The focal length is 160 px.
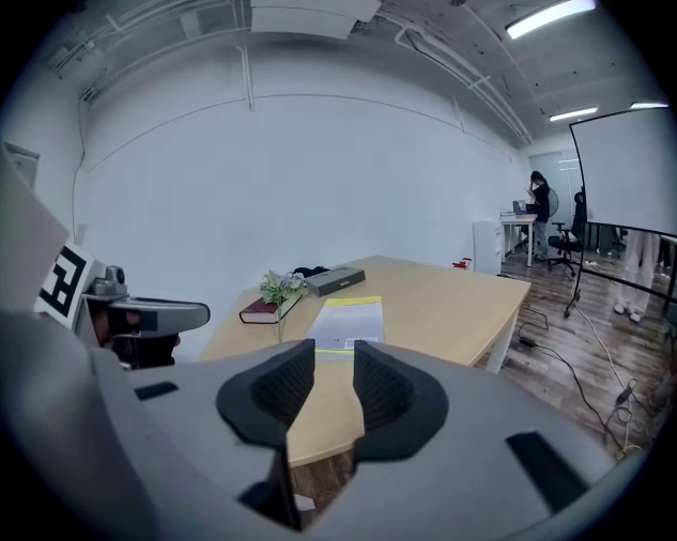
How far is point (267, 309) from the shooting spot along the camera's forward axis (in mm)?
505

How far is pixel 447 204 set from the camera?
59.80 inches

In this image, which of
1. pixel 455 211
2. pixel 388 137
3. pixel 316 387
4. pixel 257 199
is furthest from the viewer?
pixel 455 211

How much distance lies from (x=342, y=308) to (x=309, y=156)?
1058 millimetres

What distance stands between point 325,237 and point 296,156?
24.07 inches

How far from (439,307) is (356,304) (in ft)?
0.794

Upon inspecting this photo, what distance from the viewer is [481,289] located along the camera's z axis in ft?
1.368

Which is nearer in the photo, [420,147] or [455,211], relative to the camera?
[420,147]

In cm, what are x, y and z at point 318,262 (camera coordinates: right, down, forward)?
(-14.4, -5.7, 113.7)

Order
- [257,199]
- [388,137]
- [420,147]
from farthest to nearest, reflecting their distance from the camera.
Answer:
[420,147] → [388,137] → [257,199]

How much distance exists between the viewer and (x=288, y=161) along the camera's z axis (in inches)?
36.97

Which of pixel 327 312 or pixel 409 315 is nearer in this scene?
pixel 409 315

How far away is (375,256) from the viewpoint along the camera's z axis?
122.7cm

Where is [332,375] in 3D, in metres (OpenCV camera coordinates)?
(-0.012, 0.197, 0.273)

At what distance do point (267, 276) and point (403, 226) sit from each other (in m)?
1.212

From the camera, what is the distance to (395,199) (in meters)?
1.270

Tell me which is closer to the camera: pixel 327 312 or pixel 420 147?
pixel 327 312

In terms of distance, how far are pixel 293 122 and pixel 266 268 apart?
1.077m

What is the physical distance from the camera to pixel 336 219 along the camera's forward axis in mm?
1126

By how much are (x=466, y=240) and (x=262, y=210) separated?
2.281m

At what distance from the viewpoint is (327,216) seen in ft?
3.610

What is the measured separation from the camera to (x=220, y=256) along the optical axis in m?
0.903

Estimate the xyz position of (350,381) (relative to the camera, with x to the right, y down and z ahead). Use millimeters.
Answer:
(21, 195, 254)
